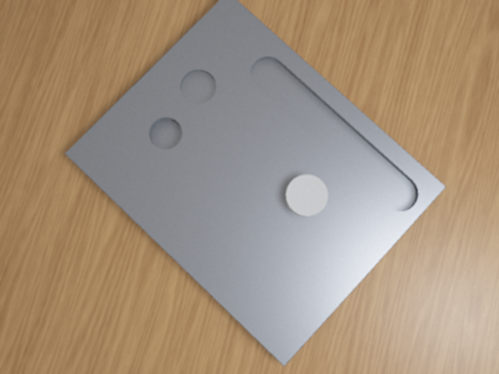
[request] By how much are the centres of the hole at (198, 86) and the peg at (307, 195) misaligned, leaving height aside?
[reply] Approximately 0.10m.
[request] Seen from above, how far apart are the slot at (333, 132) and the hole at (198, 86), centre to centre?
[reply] Approximately 0.09m.
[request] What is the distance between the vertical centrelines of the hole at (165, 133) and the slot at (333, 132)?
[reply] Approximately 0.11m.
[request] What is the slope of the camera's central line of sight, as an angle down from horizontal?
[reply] Approximately 83 degrees.
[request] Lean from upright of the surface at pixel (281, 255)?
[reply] Approximately 90 degrees.
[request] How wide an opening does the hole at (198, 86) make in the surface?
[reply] Approximately 0.02m.
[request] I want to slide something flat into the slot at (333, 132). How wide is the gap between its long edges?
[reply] Approximately 0.02m.
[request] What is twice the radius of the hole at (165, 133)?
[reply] Approximately 0.02m.
